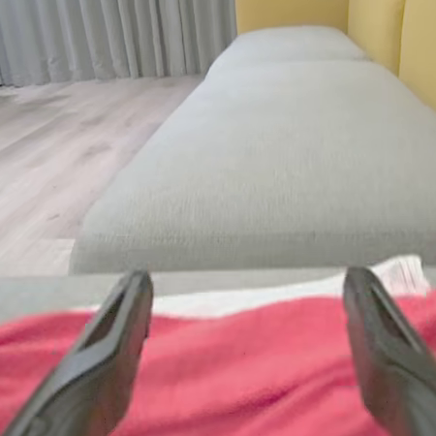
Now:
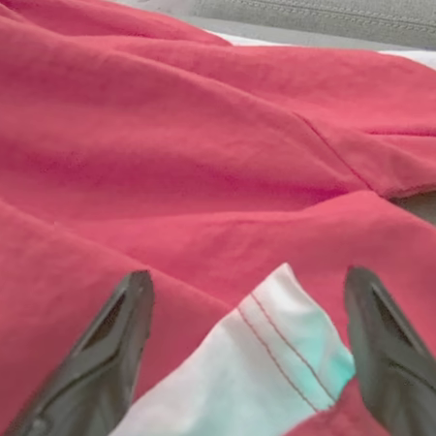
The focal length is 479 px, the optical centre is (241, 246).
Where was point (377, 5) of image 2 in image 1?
[233, 225]
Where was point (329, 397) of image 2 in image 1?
out of view
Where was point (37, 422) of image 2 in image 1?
on the gripper
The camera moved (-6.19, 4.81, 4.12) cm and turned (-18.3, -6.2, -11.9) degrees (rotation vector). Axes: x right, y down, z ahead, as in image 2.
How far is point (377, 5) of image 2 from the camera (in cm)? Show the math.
Match in image 1: (233, 225)
Lens distortion: small
Without the rotation = (233, 225) rotated by (18.3, 6.2, 11.9) degrees = (308, 69)
Parallax in x = 308 − 377 = -69 px
Pixels from centre = 308 − 241 = 67 px
Depth = (focal length × move right − pixels from centre × move ahead) / parallax = (479 × (-6.19) − 67 × 4.12) / (-69) = (-2965.01 − 276.04) / (-69) = -3241.05 / (-69) = 47.0 cm
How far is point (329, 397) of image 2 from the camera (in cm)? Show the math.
Match in image 1: out of view, so can't triangulate
Estimated depth ≈ 12.4 cm
